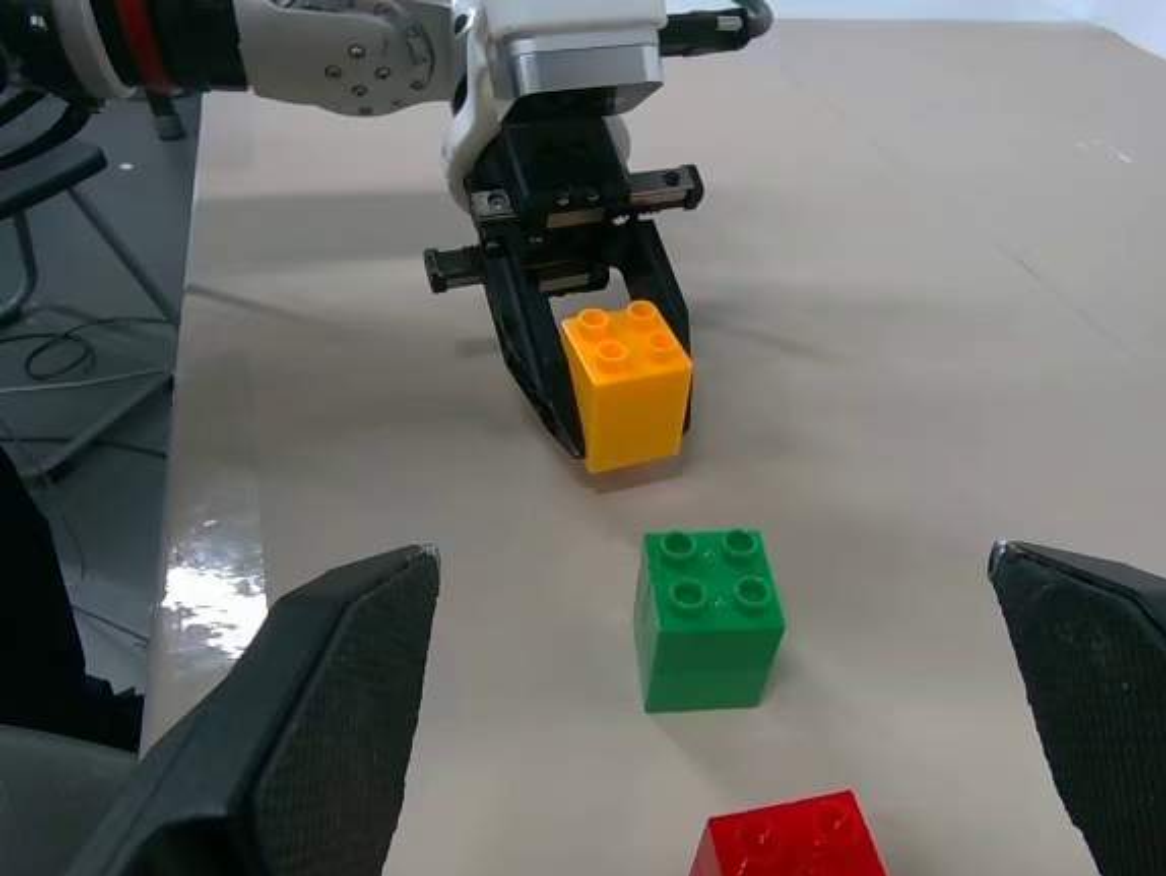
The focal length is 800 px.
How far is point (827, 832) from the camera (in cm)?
15.5
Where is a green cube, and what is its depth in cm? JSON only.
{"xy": [711, 620], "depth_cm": 19.2}
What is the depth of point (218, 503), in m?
0.253
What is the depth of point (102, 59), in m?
0.268
